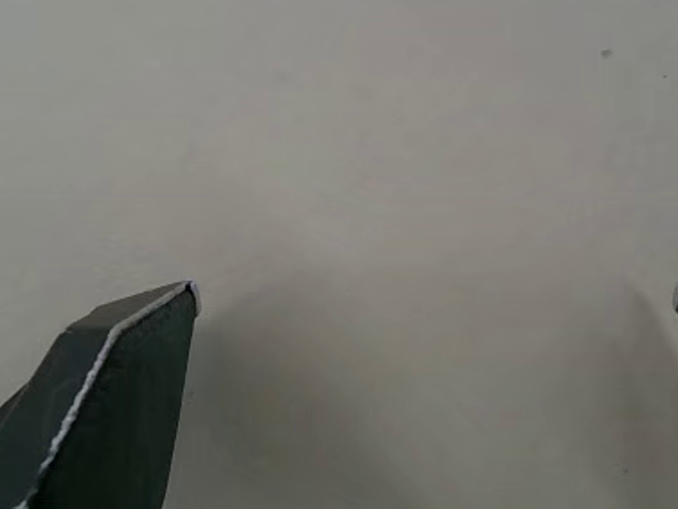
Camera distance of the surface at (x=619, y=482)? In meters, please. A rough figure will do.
Estimated at 0.10 meters.
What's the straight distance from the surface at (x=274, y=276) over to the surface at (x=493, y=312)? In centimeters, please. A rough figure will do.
approx 4 centimeters
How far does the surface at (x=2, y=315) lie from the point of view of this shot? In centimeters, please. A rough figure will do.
The surface at (x=2, y=315) sits about 11 centimeters away.
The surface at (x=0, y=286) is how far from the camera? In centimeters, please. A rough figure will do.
The depth is 12 centimeters.
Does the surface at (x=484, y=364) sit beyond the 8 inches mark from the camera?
No
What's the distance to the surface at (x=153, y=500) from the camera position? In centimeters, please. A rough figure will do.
Roughly 8 centimeters.
